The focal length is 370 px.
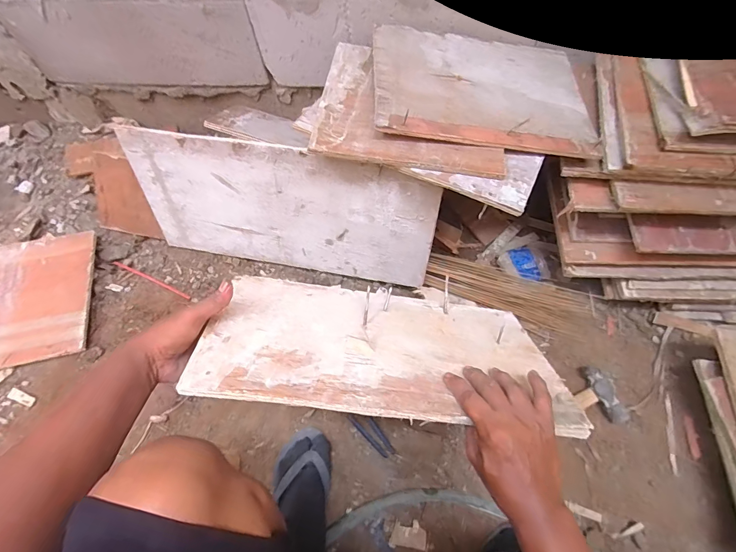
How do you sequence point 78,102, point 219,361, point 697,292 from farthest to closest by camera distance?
point 78,102 → point 697,292 → point 219,361

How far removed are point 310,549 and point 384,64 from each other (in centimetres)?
86.3

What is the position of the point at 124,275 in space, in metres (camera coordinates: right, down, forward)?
(-0.614, 0.000, 0.933)

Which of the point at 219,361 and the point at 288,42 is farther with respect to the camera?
the point at 288,42

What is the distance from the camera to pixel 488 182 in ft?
2.02

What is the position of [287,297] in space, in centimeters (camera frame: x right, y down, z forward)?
(-11.6, 3.1, 53.1)

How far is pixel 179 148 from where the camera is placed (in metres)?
0.72

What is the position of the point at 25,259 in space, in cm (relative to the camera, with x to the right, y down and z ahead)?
(-83.4, -4.1, 90.2)

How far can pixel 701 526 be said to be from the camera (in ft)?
2.29

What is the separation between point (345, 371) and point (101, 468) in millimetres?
241

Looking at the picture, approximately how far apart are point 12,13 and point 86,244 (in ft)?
1.78

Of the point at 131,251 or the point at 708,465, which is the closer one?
the point at 708,465

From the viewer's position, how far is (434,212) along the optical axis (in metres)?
0.72

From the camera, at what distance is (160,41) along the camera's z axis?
0.89m

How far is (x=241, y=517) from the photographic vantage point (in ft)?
1.06

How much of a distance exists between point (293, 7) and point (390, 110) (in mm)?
389

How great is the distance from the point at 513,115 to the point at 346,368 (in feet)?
1.84

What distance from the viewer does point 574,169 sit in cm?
68.3

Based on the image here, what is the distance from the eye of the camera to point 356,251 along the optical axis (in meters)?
0.84

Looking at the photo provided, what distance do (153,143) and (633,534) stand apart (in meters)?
1.18

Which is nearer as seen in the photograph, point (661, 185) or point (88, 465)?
point (88, 465)

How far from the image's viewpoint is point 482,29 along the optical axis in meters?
0.80

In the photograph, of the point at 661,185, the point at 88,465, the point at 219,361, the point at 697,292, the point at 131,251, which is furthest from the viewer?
the point at 131,251
